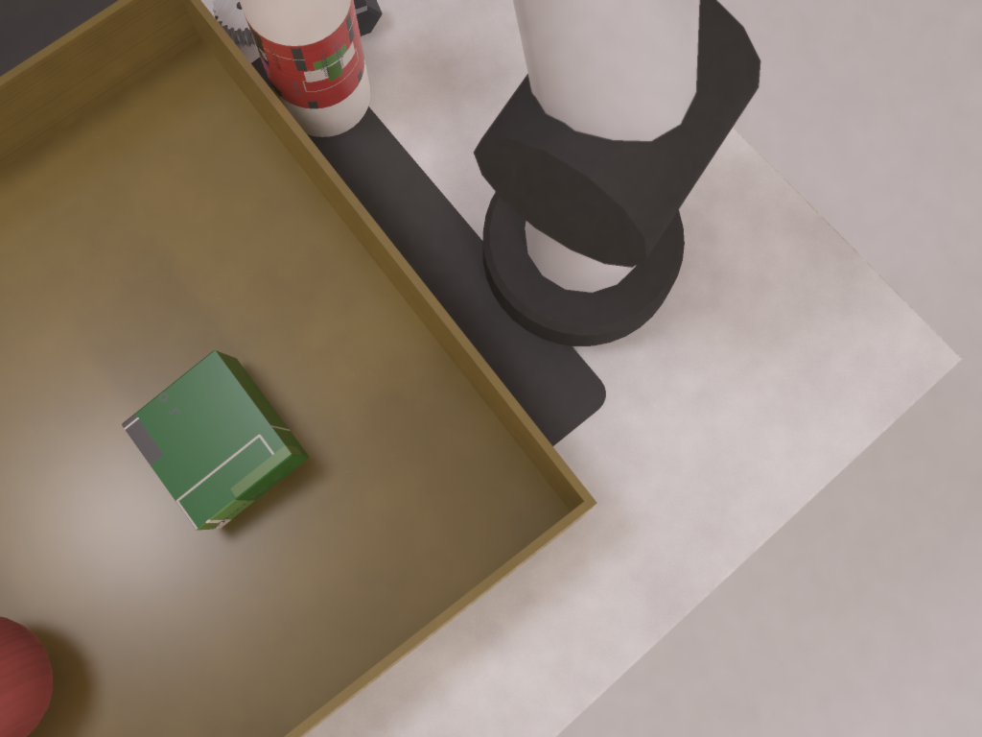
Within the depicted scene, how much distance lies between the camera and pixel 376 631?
642 millimetres

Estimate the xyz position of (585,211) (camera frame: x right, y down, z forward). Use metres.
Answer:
(0.042, -0.069, 0.490)

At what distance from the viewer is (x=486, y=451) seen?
0.667 meters

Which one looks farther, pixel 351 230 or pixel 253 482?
pixel 351 230

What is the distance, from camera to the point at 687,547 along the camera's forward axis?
0.659 metres

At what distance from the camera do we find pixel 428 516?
0.658 m

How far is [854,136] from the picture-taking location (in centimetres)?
145.0

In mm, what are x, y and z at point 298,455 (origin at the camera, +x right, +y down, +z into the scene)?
(-109, 49, 632)

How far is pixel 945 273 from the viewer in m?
1.409

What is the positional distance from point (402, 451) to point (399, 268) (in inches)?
4.52

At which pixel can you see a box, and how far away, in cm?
[215,440], 62.4 cm

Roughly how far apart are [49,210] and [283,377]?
185 mm

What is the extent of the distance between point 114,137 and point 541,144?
1.194 feet

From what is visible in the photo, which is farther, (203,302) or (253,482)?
(203,302)

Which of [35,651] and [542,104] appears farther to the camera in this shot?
[35,651]

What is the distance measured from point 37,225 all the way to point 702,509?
446mm

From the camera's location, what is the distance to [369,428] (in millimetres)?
669

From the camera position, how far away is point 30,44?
1.127 m
